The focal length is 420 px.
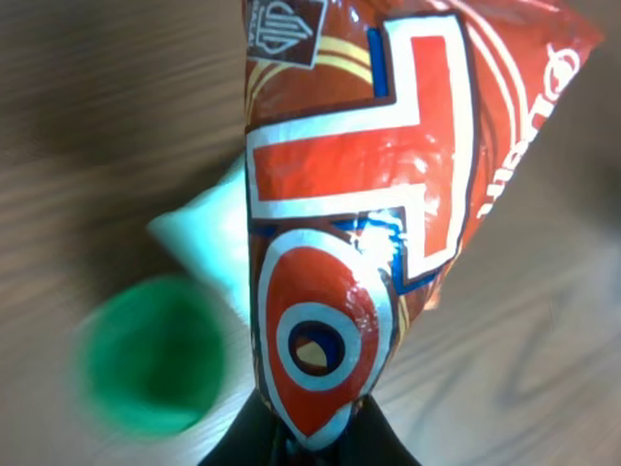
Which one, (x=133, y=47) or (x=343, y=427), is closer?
(x=343, y=427)

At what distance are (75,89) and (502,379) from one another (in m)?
0.36

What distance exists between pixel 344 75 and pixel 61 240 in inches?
9.20

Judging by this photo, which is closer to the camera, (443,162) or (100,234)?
(443,162)

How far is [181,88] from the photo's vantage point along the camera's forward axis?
266 mm

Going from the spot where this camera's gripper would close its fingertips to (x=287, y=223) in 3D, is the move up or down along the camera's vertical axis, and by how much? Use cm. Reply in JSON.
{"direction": "up", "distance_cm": 3.5}

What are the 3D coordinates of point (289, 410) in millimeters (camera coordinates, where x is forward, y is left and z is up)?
(64, 3, -27)

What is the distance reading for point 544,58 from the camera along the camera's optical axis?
6.3 centimetres

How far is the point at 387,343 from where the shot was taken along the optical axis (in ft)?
0.21

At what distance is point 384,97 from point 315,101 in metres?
0.01

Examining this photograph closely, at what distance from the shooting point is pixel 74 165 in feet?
0.80

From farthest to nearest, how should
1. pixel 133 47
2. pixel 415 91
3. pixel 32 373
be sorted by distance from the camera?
pixel 133 47
pixel 32 373
pixel 415 91

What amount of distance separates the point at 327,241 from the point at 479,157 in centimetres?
2.7

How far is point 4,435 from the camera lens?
22.5cm

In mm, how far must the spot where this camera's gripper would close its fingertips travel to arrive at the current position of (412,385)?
234

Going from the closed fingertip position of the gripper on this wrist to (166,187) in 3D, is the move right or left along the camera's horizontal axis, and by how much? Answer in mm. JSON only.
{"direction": "left", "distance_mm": 87}

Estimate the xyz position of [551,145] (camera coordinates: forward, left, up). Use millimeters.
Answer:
(358, -205, 74)

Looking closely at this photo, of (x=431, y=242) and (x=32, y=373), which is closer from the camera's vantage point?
(x=431, y=242)

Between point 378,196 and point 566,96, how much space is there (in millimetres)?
389

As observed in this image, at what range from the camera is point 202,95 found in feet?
0.88

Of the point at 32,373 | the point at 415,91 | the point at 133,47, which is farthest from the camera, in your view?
the point at 133,47

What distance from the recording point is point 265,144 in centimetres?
6.4

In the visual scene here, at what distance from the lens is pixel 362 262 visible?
6.1 centimetres

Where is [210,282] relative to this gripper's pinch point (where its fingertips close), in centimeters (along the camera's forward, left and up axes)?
(16.9, 6.1, 0.2)

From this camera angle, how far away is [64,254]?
240mm

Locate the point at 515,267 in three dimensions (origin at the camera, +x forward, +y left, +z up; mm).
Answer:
(338, -164, -27)
